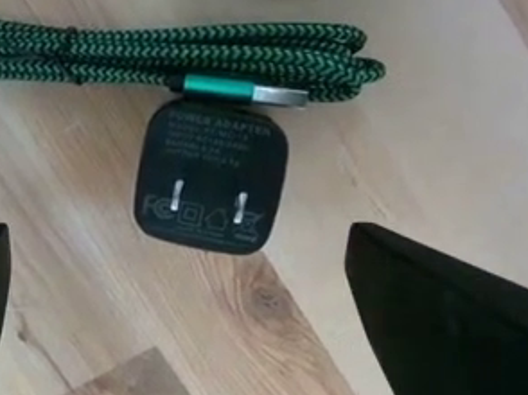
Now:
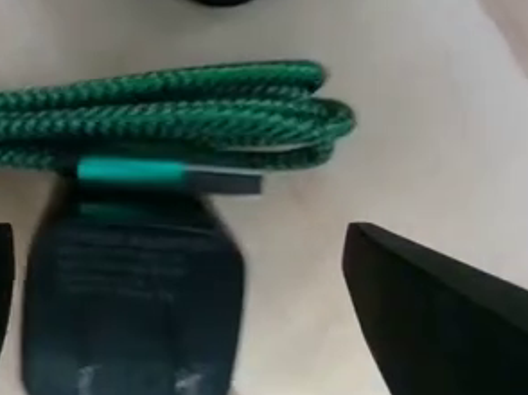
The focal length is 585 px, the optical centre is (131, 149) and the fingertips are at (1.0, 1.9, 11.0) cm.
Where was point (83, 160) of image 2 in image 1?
[187, 76]
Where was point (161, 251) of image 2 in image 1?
[234, 132]
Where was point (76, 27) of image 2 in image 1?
out of view
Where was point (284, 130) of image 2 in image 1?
[327, 66]
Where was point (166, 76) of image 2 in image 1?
[248, 27]
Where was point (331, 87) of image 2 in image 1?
[369, 50]
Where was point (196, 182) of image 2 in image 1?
[261, 95]
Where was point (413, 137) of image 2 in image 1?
[434, 97]
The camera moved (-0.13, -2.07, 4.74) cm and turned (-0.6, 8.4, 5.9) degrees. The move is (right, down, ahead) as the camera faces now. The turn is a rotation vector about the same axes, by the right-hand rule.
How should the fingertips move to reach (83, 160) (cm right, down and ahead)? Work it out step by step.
Same point in image 1: (187, 76)
Lens distortion: small
Without the rotation = (187, 76) rotated by (0.6, -8.4, -5.9) degrees = (93, 69)
Parallax in y = 69 − 160 = -91 px
Pixels from centre = 69 − 149 = -80 px
Depth = (focal length × move down − pixels from centre × move ahead) ÷ parallax = (585 × (-2.07) − (-80) × 4.74) ÷ (-91) = (-1210.95 − (-379.2)) ÷ (-91) = -831.75 ÷ (-91) = 9.1 cm
Right of the camera = (x − centre x) × depth ÷ focal length = (83 − 131) × 9.1 ÷ 585 = -0.7 cm
Down from the camera = (y − centre y) × depth ÷ focal length = (160 − 149) × 9.1 ÷ 585 = 0.2 cm
From the fingertips = (right, down, depth) − fingertips = (-0.7, 0.2, 9.1) − (1.0, 1.9, 11.0) = (-1.7, -1.7, -1.9) cm
Between the fingers? no
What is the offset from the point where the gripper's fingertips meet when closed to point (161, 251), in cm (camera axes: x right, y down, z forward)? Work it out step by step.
Same point in image 1: (234, 132)
Lens distortion: small
Without the rotation = (234, 132) rotated by (0.6, -8.4, -5.9) degrees = (145, 120)
Parallax in y = 120 − 251 = -131 px
Pixels from centre = 120 − 149 = -29 px
Depth = (focal length × move down − pixels from centre × move ahead) ÷ parallax = (585 × (-2.07) − (-29) × 4.74) ÷ (-131) = (-1210.95 − (-137.46)) ÷ (-131) = -1073.49 ÷ (-131) = 8.2 cm
Right of the camera = (x − centre x) × depth ÷ focal length = (161 − 131) × 8.2 ÷ 585 = 0.4 cm
Down from the camera = (y − centre y) × depth ÷ focal length = (251 − 149) × 8.2 ÷ 585 = 1.4 cm
From the fingertips = (right, down, depth) − fingertips = (0.4, 1.4, 8.2) − (1.0, 1.9, 11.0) = (-0.6, -0.5, -2.8) cm
Between the fingers? maybe
